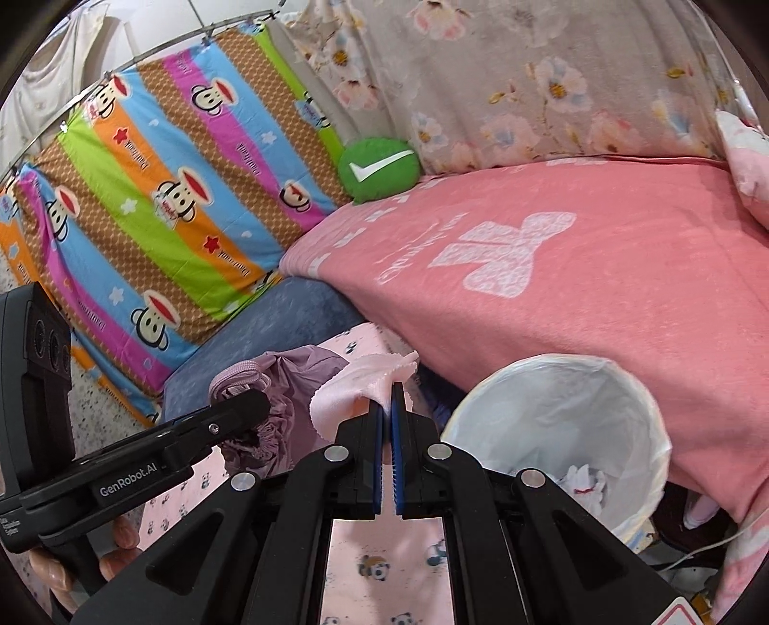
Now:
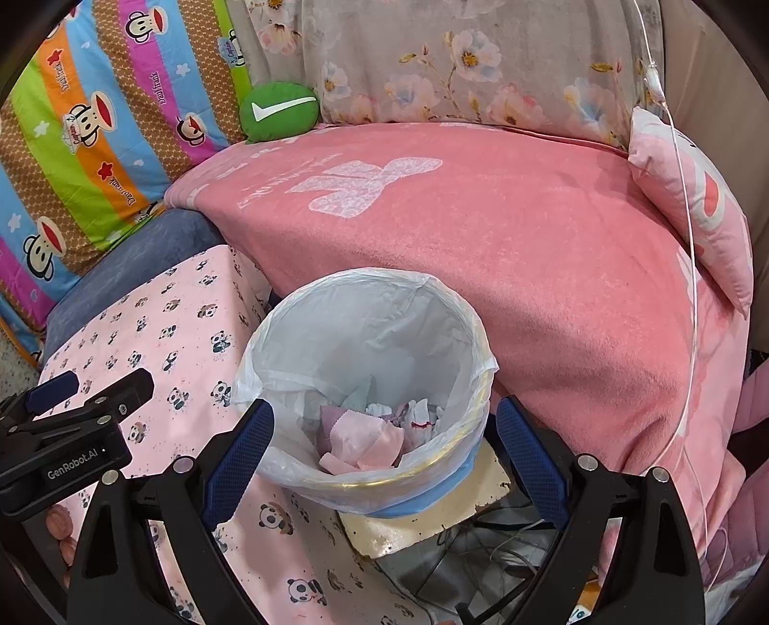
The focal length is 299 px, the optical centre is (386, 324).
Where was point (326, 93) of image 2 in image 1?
[423, 145]
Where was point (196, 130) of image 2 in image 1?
[300, 197]
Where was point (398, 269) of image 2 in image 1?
[575, 354]
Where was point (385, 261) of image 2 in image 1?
[560, 345]
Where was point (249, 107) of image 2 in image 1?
[348, 167]
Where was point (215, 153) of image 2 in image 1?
[324, 217]
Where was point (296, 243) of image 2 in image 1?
[456, 324]
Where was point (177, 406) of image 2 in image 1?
hidden
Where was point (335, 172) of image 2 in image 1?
[472, 238]
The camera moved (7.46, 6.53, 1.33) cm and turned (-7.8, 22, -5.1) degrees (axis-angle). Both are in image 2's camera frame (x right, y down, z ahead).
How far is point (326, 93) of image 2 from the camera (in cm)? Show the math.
Same point in image 1: (423, 145)
Lens distortion: too large to triangulate
Estimated depth: about 89.7 cm
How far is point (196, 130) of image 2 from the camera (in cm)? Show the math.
Same point in image 1: (300, 197)
Lens distortion: too large to triangulate
Estimated depth: about 80.3 cm
